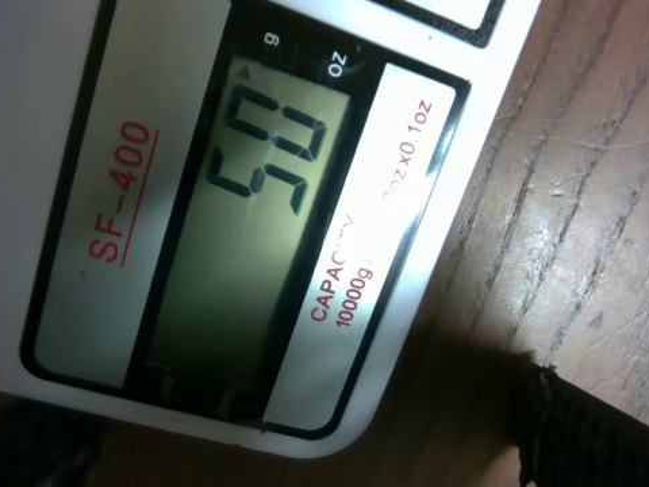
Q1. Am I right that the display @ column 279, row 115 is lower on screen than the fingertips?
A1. No.

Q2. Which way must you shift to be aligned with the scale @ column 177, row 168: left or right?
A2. Left!

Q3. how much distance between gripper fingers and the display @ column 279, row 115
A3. About 6 cm from the display @ column 279, row 115.

